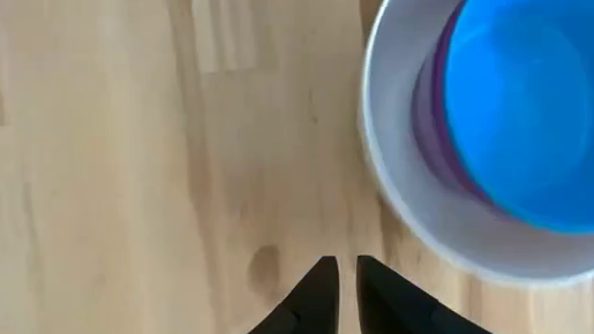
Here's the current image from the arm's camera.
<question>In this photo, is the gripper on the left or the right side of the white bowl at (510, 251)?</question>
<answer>left</answer>
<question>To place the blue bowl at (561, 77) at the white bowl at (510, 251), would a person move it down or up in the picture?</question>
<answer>down</answer>
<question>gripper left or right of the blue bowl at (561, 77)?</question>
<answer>left</answer>
